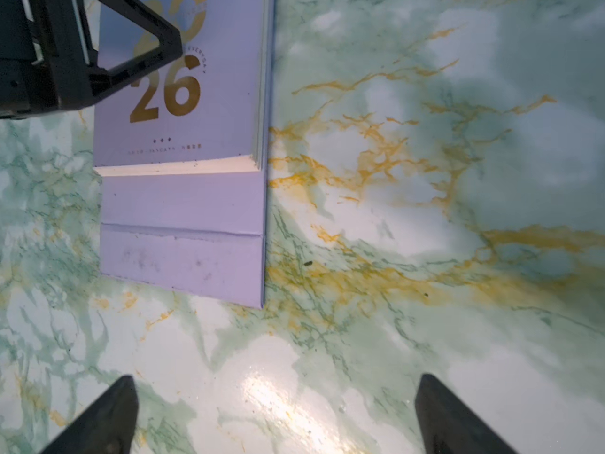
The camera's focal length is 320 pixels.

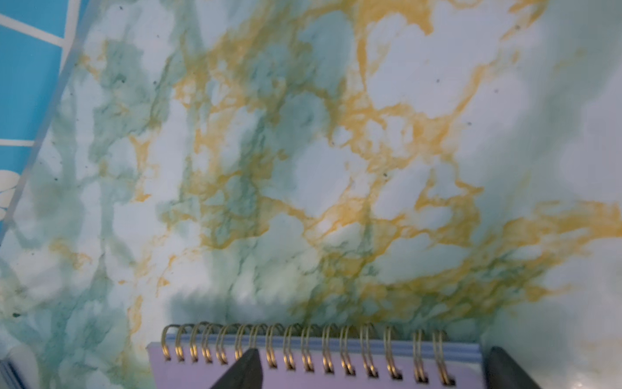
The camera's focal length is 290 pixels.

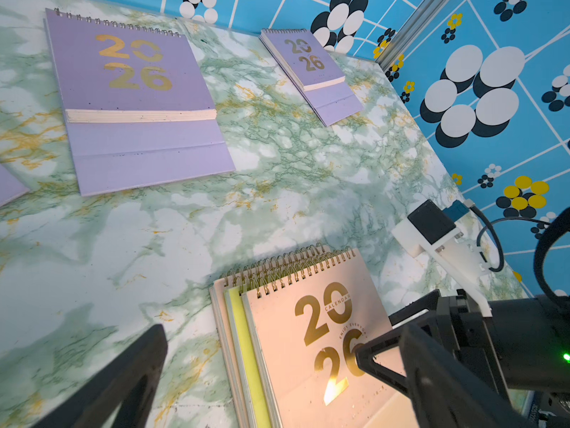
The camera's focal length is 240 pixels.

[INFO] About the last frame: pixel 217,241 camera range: 25.6 cm.
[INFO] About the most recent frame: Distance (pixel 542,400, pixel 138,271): 61.5 cm.
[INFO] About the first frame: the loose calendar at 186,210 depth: 20.3 cm.
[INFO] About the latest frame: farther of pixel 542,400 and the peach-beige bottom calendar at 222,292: Pixel 542,400.
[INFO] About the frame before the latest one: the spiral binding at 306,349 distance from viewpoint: 11.0 cm.
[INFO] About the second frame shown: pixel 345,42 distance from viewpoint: 10.0 cm.
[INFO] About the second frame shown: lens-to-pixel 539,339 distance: 7.9 cm.
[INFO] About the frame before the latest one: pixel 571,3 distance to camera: 6.6 cm.
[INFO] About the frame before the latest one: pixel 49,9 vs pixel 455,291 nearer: Pixel 455,291.
